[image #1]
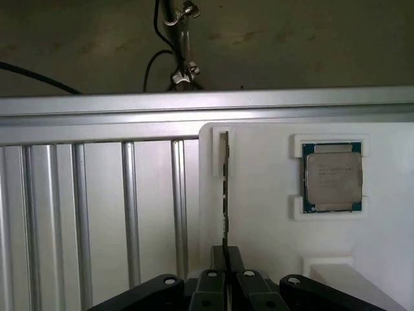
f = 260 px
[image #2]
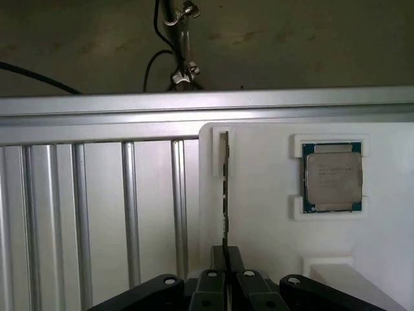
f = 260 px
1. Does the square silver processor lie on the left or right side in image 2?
right
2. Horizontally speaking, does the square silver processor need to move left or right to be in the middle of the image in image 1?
left
